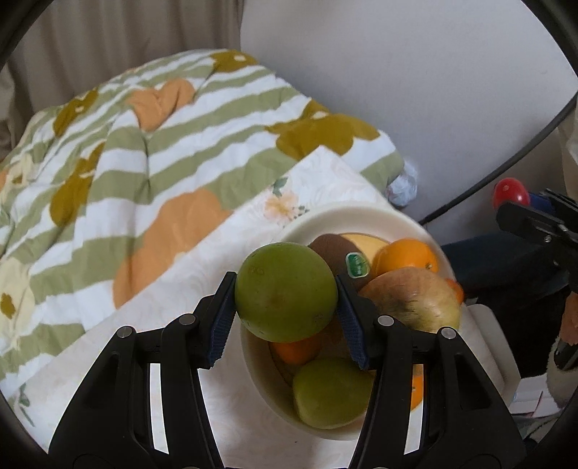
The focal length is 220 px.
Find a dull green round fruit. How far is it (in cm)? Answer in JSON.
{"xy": [285, 289], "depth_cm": 8.9}
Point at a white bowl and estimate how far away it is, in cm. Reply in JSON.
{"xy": [386, 223], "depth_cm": 19.4}
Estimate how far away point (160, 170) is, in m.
0.431
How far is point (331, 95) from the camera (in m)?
0.714
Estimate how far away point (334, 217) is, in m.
0.183
